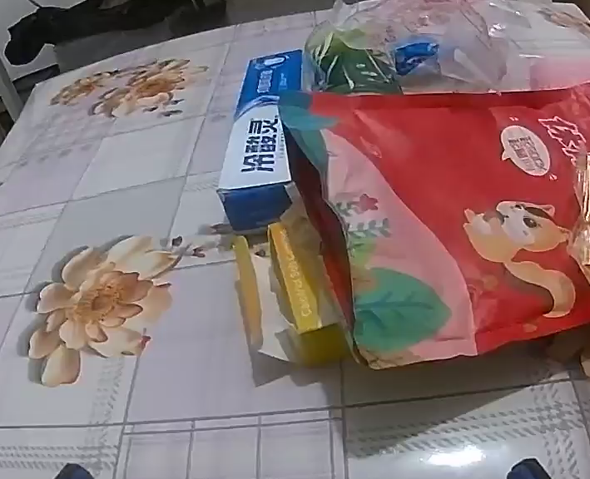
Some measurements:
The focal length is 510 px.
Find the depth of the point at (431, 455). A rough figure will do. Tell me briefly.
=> Roughly 7 inches.
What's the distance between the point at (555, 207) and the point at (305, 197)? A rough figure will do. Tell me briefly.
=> Straight line: 5 inches.
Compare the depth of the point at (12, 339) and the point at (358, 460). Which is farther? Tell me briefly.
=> Looks like the point at (12, 339).
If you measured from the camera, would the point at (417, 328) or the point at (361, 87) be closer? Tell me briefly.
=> The nearer one is the point at (417, 328).
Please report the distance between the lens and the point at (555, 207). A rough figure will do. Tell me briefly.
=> Somewhere near 9 inches.
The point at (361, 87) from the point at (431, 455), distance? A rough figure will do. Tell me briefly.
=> Around 7 inches, point to point.
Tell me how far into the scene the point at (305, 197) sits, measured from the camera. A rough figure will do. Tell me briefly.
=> I'd say 8 inches.
